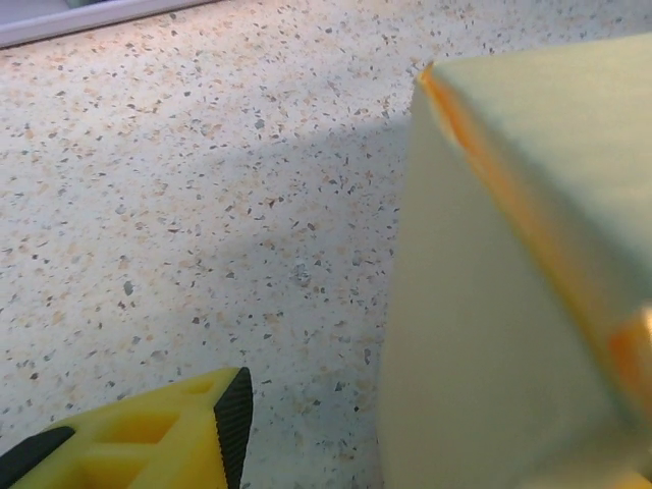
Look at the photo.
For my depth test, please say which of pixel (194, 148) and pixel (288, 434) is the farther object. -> pixel (194, 148)
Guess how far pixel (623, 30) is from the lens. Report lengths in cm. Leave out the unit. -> 18.5
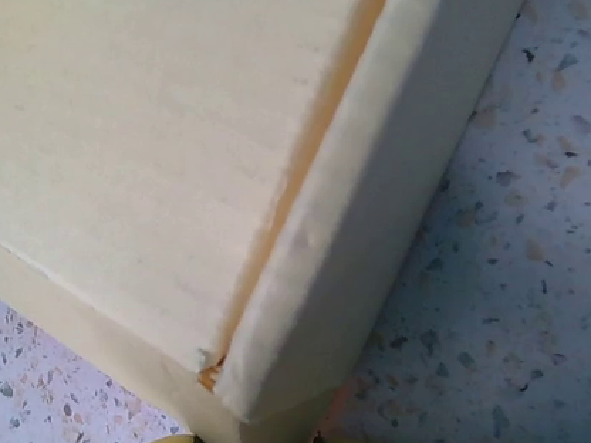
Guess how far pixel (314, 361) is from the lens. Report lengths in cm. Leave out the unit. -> 7.2
